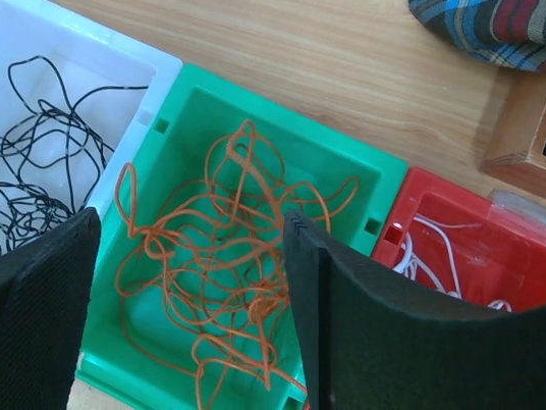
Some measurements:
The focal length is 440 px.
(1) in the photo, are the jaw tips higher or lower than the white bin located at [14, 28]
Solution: Lower.
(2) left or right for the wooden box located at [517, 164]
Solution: Right.
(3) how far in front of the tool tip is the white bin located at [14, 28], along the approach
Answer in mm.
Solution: 132 mm.
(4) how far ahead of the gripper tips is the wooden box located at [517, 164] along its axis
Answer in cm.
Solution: 7.5 cm.
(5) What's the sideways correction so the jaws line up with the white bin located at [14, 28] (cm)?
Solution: Left by 10.3 cm.
